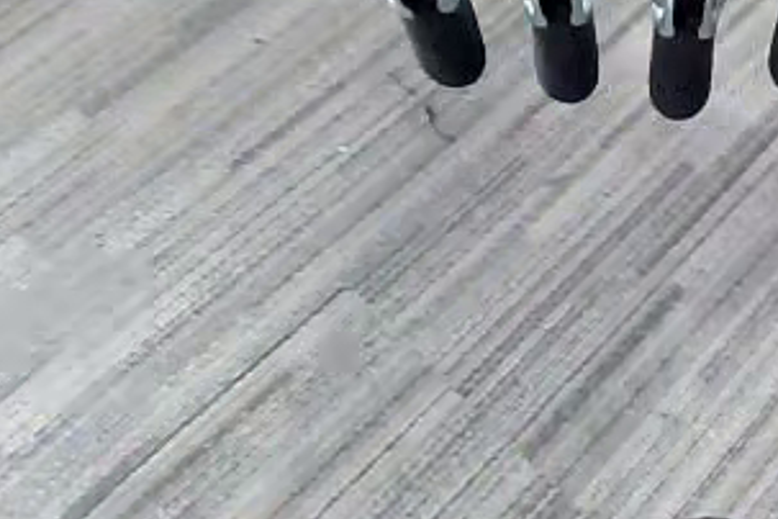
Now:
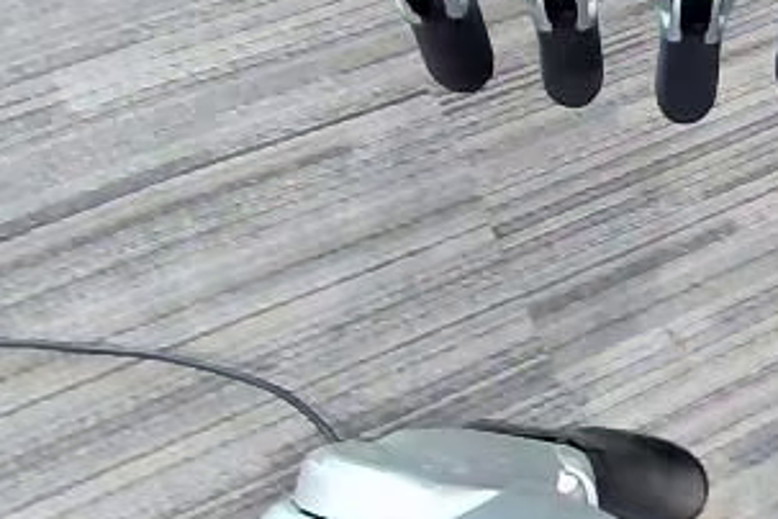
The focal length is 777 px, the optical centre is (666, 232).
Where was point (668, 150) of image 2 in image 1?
[589, 247]
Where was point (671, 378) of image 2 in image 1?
[684, 457]
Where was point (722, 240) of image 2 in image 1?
[674, 307]
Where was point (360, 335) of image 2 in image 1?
out of view
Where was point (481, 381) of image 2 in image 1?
out of view
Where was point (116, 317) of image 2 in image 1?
out of view
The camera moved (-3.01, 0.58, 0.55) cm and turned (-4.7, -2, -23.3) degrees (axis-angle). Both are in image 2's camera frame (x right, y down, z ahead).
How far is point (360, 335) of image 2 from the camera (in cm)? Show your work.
In image 1: out of view, so can't triangulate
Depth by eye ~ 57.1 cm
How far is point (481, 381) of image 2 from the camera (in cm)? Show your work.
In image 1: out of view, so can't triangulate
Depth by eye ~ 57.7 cm
